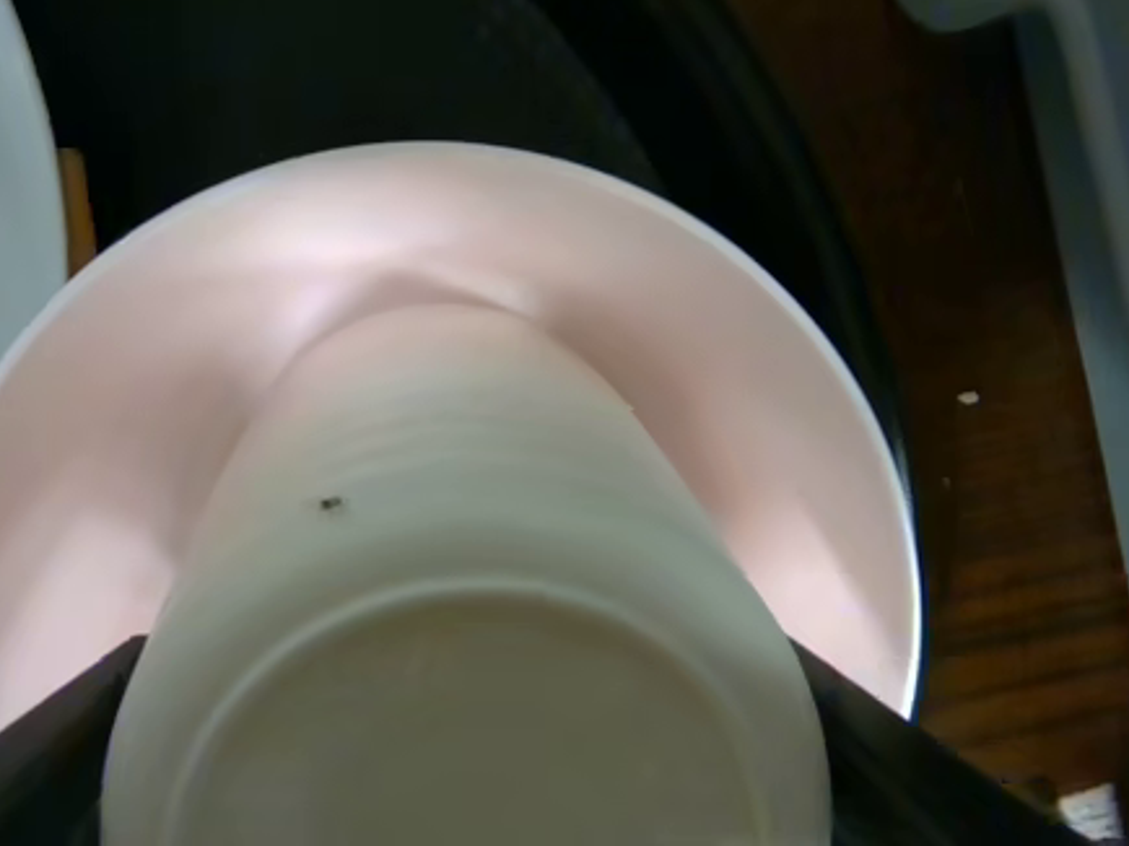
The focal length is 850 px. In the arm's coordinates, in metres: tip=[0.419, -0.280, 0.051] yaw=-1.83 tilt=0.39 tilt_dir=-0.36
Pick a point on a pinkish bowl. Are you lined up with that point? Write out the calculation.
Pinkish bowl: pixel (408, 221)
Spot straight below the gripper: (455, 678)
Error right in the picture ≈ -0.006 m
Error up in the picture ≈ 0.053 m
Picture right, in the arm's axes = (cos(yaw), sin(yaw)) = (cos(-1.83), sin(-1.83)) = (-0.256, -0.967)
Picture up, in the arm's axes = (-sin(yaw), cos(yaw)) = (0.967, -0.256)
Move = error right · picture right + error up · picture up = -0.006 · (-0.256, -0.967) + 0.053 · (0.967, -0.256) = (0.053, -0.008) m
Goal = tip + move = (0.419, -0.280) + (0.053, -0.008) = (0.472, -0.288) m
Distance to move = √(0.053² + (-0.008)²) = 0.054 m
Lined up (within 0.02 m)? 0.054 ≥ 0.02, so no
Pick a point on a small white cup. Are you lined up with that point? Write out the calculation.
Small white cup: pixel (476, 559)
Spot straight below the gripper: (455, 678)
Error right in the picture ≈ 0.001 m
Error up in the picture ≈ 0.023 m
Picture right, in the arm's axes = (cos(yaw), sin(yaw)) = (cos(-1.83), sin(-1.83)) = (-0.256, -0.967)
Picture up, in the arm's axes = (-sin(yaw), cos(yaw)) = (0.967, -0.256)
Move = error right · picture right + error up · picture up = 0.001 · (-0.256, -0.967) + 0.023 · (0.967, -0.256) = (0.022, -0.007) m
Goal = tip + move = (0.419, -0.280) + (0.022, -0.007) = (0.441, -0.287) m
Distance to move = √(0.022² + (-0.007)²) = 0.023 m
Lined up (within 0.02 m)? 0.023 ≥ 0.02, so no
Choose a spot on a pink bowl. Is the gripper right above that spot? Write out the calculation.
Pink bowl: pixel (99, 455)
Spot straight below the gripper: (455, 678)
Error right in the picture ≈ -0.047 m
Error up in the picture ≈ 0.023 m
Picture right, in the arm's axes = (cos(yaw), sin(yaw)) = (cos(-1.83), sin(-1.83)) = (-0.256, -0.967)
Picture up, in the arm's axes = (-sin(yaw), cos(yaw)) = (0.967, -0.256)
Move = error right · picture right + error up · picture up = -0.047 · (-0.256, -0.967) + 0.023 · (0.967, -0.256) = (0.034, 0.040) m
Goal = tip + move = (0.419, -0.280) + (0.034, 0.040) = (0.453, -0.240) m
Distance to move = √(0.034² + 0.040²) = 0.052 m
Lined up (within 0.02 m)? 0.052 ≥ 0.02, so no
